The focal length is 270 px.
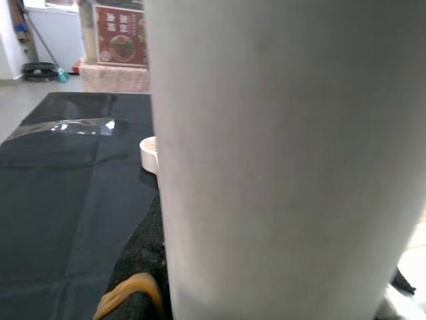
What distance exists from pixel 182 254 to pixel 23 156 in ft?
1.43

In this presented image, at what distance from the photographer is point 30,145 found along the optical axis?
0.42m

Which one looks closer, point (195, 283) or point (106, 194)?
point (195, 283)

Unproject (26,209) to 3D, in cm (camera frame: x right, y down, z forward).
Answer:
(-21.4, 5.9, 30.7)

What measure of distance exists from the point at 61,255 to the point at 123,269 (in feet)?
0.79

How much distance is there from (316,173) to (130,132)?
493 millimetres

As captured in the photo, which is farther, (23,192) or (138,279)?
(23,192)

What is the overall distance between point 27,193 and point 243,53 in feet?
1.24

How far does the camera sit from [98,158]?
41.5cm

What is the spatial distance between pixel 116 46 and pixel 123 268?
3.450 feet

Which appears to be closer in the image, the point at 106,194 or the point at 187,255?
the point at 187,255

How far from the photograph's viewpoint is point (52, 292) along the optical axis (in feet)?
0.74

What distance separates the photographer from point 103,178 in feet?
1.22

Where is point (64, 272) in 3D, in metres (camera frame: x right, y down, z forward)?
(-0.135, 0.104, 0.244)

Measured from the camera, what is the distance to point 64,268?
0.25m

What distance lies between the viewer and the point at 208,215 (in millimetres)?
54

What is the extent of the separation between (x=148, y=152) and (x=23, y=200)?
159 millimetres

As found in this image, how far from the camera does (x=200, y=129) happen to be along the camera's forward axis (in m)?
0.05

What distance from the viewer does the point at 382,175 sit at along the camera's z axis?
4.4 centimetres

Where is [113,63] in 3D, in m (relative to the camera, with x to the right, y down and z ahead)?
(-0.370, -0.350, 0.997)

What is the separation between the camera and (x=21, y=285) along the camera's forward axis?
0.752ft

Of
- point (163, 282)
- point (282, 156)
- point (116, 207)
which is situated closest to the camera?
point (282, 156)

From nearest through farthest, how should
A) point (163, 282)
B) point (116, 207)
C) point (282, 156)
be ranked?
point (282, 156) < point (163, 282) < point (116, 207)
